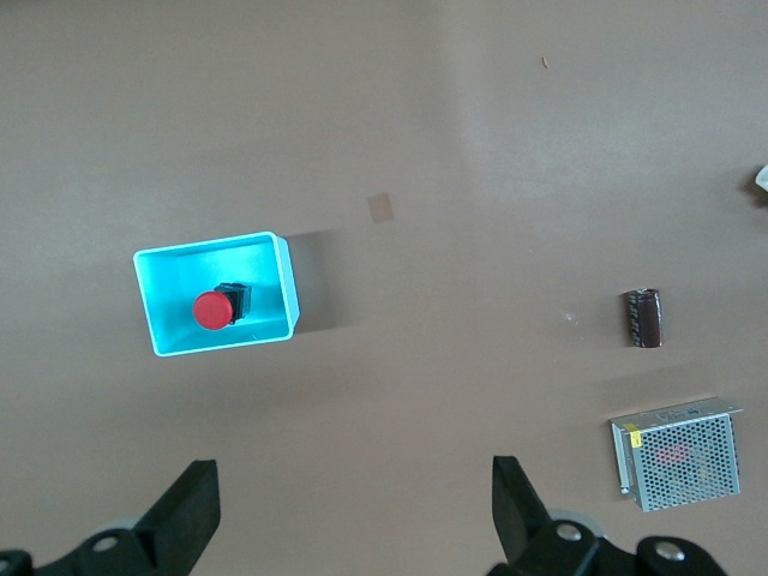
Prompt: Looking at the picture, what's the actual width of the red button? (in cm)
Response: 3.9 centimetres

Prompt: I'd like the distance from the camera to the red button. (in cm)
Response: 45.2 centimetres

